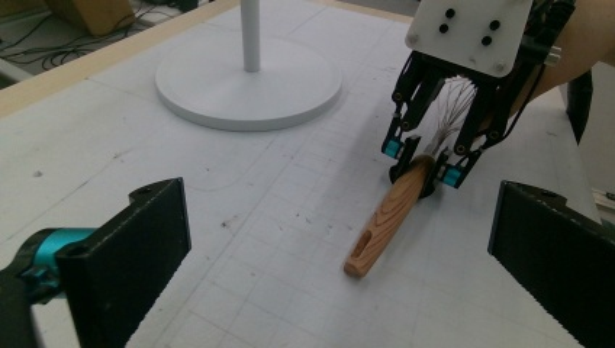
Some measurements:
> Can you tell how far the spot at column 31, row 123 is from the camera? Reply in plain English.
Its depth is about 28.2 cm.
> Is it the case that the spot at column 328, row 234 is closer to the camera than the spot at column 115, row 68?
yep
> Find the distance between the spot at column 446, row 180 and the camera. Reply in plain English.
Around 23.8 cm.
> The whisk at column 406, row 196 — depth? Reply in plain English.
Estimated at 22.7 cm.
> Going by depth from the camera, is the spot at column 251, row 44 the nearer one relative to the spot at column 211, row 274?
nope
> Need depth of the spot at column 311, row 128 from the camera. Reply in plain English.
30.9 cm, roughly.
> If you stretched a string from the spot at column 328, row 234 straight to the whisk at column 406, row 196, how long would it be? Reply in plain English.
About 6.3 cm apart.
